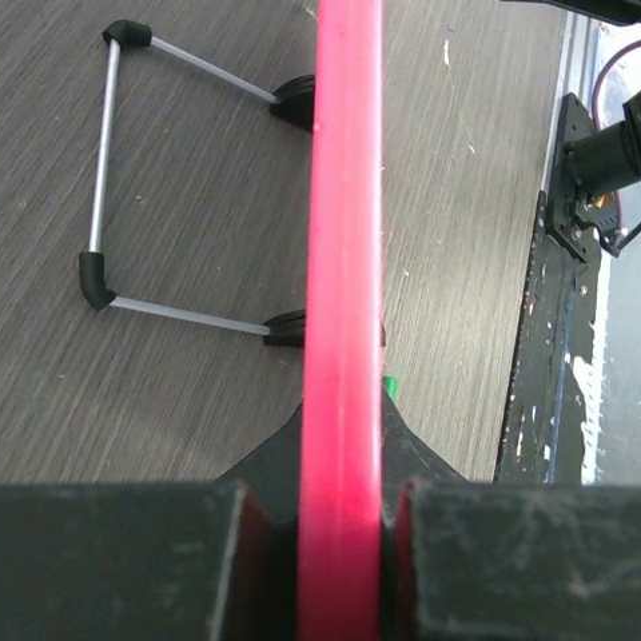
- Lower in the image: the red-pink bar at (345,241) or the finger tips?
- the finger tips
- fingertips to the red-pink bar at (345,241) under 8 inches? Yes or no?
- yes
